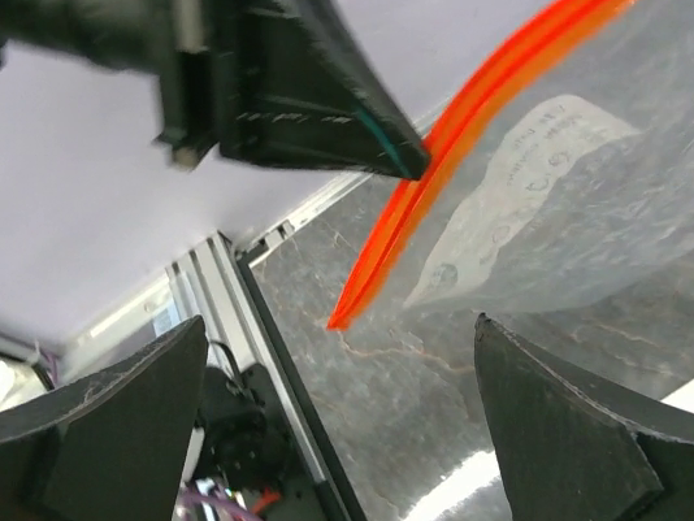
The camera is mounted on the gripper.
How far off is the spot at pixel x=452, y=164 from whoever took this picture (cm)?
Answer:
approximately 21.9cm
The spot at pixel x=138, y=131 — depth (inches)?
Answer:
approximately 21.8in
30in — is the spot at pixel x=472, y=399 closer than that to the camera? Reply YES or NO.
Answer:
YES
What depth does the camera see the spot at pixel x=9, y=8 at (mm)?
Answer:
approximately 185mm
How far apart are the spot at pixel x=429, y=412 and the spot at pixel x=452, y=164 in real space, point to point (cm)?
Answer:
approximately 30.8cm
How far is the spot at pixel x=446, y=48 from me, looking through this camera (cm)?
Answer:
approximately 65.2cm
